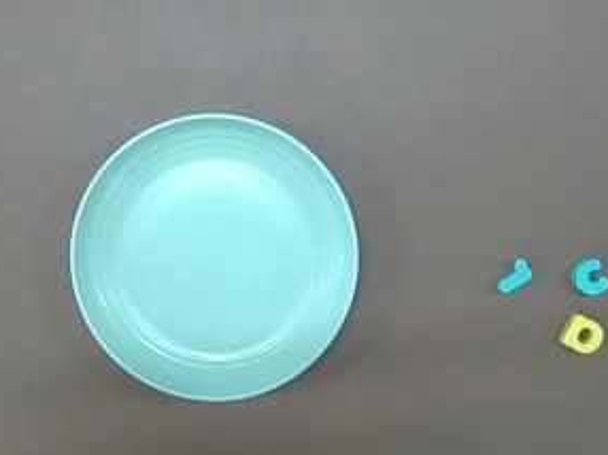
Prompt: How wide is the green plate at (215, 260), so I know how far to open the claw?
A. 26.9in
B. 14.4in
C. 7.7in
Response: C. 7.7in

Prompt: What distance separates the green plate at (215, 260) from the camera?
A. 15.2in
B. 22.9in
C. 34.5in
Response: B. 22.9in

